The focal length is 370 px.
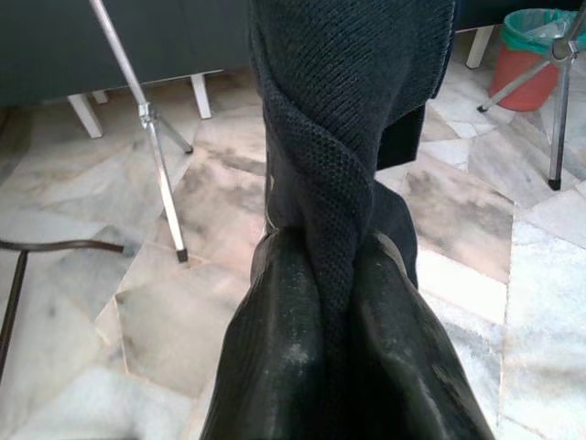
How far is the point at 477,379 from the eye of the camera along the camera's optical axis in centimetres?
70.6

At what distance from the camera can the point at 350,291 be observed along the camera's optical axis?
0.210 ft

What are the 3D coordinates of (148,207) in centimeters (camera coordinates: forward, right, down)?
(101.8, -40.9, -2.6)

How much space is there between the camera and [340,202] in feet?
0.208

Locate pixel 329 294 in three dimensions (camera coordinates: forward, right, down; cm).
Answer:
(6.3, 0.6, 1.3)

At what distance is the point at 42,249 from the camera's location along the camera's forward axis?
31.26 inches

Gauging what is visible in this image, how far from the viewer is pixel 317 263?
65 millimetres

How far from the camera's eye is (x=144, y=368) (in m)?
0.731

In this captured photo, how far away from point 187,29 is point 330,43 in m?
1.080

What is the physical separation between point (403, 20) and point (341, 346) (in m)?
0.060

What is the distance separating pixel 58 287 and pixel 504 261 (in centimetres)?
105.4

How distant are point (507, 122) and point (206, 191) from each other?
997 mm

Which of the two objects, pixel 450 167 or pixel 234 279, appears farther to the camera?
pixel 450 167

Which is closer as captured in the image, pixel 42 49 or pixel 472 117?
pixel 42 49

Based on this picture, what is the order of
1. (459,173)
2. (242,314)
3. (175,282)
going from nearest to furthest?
(242,314), (175,282), (459,173)

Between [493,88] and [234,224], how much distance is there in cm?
102.9

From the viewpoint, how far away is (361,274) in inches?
2.54

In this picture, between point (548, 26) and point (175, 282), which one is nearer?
point (175, 282)

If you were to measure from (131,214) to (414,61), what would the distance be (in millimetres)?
1040

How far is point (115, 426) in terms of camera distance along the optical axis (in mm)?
664

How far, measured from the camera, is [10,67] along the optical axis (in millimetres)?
931

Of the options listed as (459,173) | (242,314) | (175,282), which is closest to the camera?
(242,314)

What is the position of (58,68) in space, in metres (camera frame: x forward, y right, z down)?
(0.966, -0.628, -0.391)
